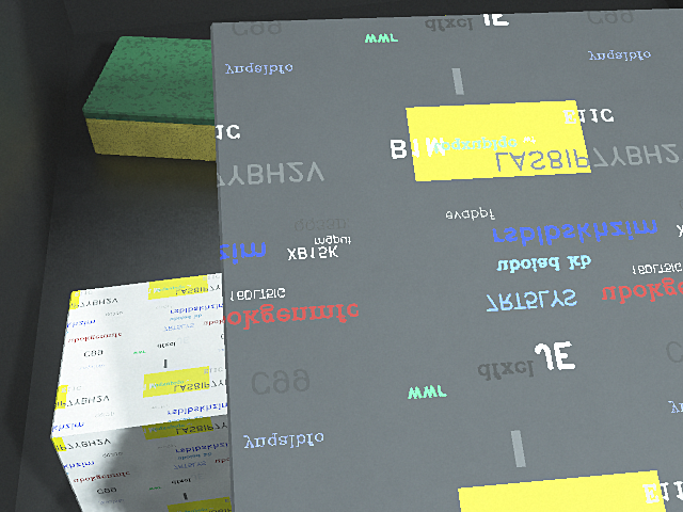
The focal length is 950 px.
(1) How far back from the lens is point column 221, row 130? (in m)
Solution: The camera is separated from point column 221, row 130 by 0.277 m.
(2) From where this photo was taken, how far away is point column 323, row 448? (in m)
Solution: The estimated depth of point column 323, row 448 from the camera is 0.242 m.
(3) How far off is point column 509, row 112 from point column 108, row 21? (in m)
Solution: The distance from point column 108, row 21 to point column 509, row 112 is 0.407 m.
